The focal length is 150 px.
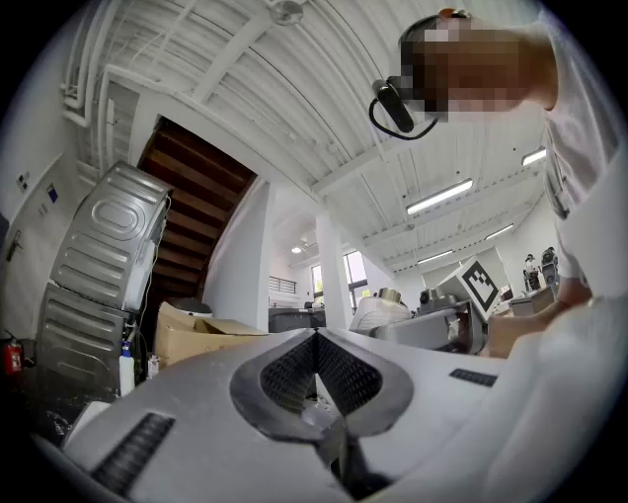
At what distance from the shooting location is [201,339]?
494 millimetres

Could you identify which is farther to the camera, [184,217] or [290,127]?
[184,217]

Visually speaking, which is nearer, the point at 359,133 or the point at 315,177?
the point at 359,133

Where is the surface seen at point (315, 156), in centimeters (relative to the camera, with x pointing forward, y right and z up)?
(172.1, 1.8, 121.8)

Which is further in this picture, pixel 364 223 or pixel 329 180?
pixel 364 223

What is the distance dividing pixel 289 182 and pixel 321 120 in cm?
80.2

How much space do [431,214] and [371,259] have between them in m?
1.891

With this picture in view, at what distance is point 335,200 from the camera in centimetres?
241.5

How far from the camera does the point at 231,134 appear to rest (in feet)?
3.694

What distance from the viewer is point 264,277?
3.840 feet

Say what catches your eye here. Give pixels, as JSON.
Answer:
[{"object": "white ribbed ceiling", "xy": [293, 99]}]

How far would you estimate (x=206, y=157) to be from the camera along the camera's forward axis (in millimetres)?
1285

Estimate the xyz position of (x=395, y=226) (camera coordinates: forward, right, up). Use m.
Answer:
(3.112, 1.848, 0.562)

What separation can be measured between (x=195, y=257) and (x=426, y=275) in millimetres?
6939

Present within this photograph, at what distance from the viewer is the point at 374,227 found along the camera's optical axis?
3.188 m

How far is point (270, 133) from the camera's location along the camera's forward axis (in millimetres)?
1398

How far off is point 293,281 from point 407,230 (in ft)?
9.152

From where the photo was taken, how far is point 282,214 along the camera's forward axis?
262.9 cm
